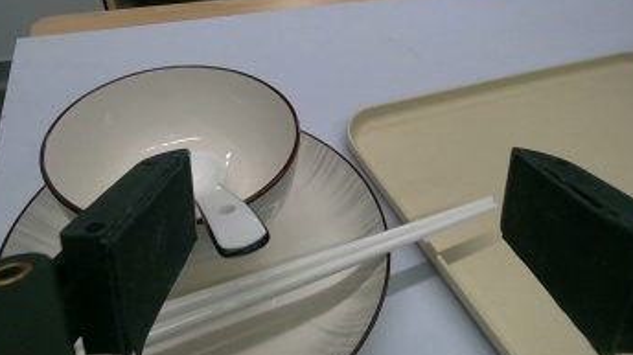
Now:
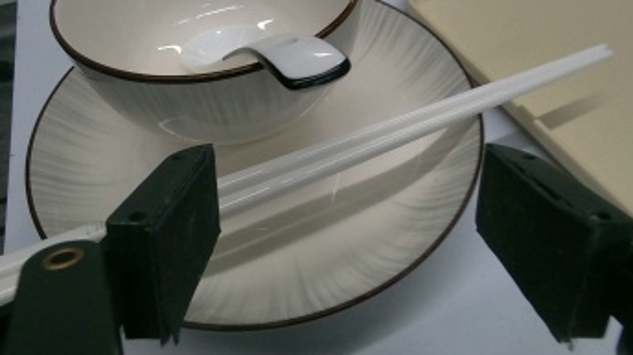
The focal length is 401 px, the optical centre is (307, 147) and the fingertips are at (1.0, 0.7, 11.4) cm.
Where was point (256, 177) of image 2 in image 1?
[202, 301]
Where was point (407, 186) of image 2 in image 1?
[327, 310]
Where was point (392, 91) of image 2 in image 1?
[325, 219]
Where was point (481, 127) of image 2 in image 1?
[387, 265]
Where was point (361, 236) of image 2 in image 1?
out of view
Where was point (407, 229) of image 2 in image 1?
[320, 352]
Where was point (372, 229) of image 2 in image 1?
[293, 349]
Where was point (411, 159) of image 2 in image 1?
[333, 284]
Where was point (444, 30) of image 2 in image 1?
[374, 165]
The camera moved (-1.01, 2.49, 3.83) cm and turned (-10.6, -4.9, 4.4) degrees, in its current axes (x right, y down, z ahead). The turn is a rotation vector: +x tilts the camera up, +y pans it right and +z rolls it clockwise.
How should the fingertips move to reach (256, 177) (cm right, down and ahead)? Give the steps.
Same point in image 1: (202, 301)
Lens distortion: small
With the camera's turn undone = (202, 301) rotated by (10.6, 4.9, -4.4) degrees = (251, 225)
Shift in y = 225 − 177 = 48 px
Pixels from centre = 225 − 147 = 78 px
Depth = (focal length × move down − pixels from centre × move ahead) / shift = (401 × 2.49 − 78 × 3.83) / 48 = (998.49 − 298.74) / 48 = 699.75 / 48 = 14.6 cm
Right of the camera = (x − centre x) × depth / focal length = (256 − 307) × 14.6 / 401 = -1.9 cm
Down from the camera = (y − centre y) × depth / focal length = (177 − 147) × 14.6 / 401 = 1.1 cm
From the fingertips = (right, down, depth) − fingertips = (-1.9, 1.1, 14.6) − (1.0, 0.7, 11.4) = (-2.9, 0.4, 3.2) cm
Would closing now pinch that exact spot? no
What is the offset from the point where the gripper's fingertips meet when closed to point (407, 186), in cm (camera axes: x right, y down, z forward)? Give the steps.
Same point in image 1: (327, 310)
Lens distortion: small
With the camera's turn undone = (327, 310) rotated by (10.6, 4.9, -4.4) degrees = (369, 227)
Shift in y = 227 − 186 = 41 px
Pixels from centre = 227 − 147 = 80 px
Depth = (focal length × move down − pixels from centre × move ahead) / shift = (401 × 2.49 − 80 × 3.83) / 41 = (998.49 − 306.4) / 41 = 692.09 / 41 = 16.9 cm
Right of the camera = (x − centre x) × depth / focal length = (407 − 307) × 16.9 / 401 = 4.2 cm
Down from the camera = (y − centre y) × depth / focal length = (186 − 147) × 16.9 / 401 = 1.6 cm
From the fingertips = (right, down, depth) − fingertips = (4.2, 1.6, 16.9) − (1.0, 0.7, 11.4) = (3.2, 0.9, 5.5) cm
Would closing now pinch that exact spot? no
